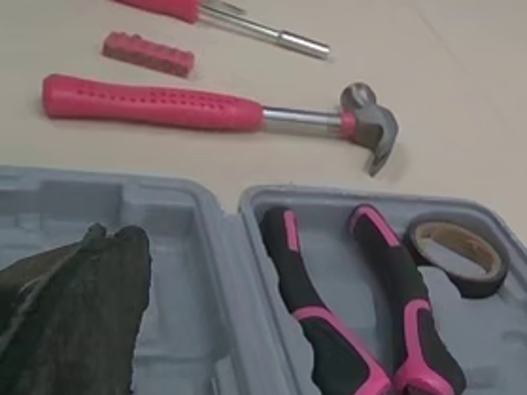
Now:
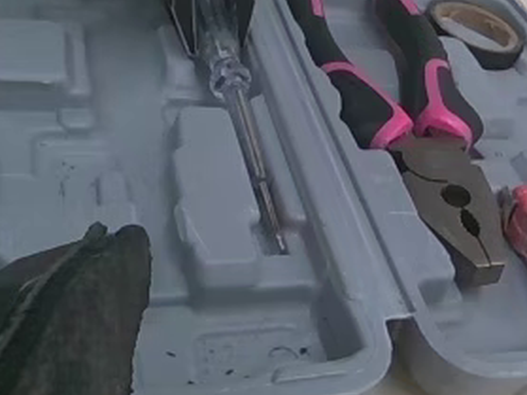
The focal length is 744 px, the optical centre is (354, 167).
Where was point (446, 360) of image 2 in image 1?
out of view
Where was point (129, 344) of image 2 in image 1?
on the gripper
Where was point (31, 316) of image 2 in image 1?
on the gripper
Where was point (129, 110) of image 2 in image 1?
hidden
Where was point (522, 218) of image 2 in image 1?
out of view
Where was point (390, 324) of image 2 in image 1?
out of view
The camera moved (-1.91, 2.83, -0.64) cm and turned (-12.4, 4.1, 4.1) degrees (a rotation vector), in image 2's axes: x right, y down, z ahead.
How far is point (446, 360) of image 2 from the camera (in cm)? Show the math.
Same point in image 1: out of view, so can't triangulate
Estimated depth: about 16.9 cm
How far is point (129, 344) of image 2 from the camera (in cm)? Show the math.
Same point in image 1: it moves with the camera, so can't triangulate
Estimated depth: about 9.2 cm
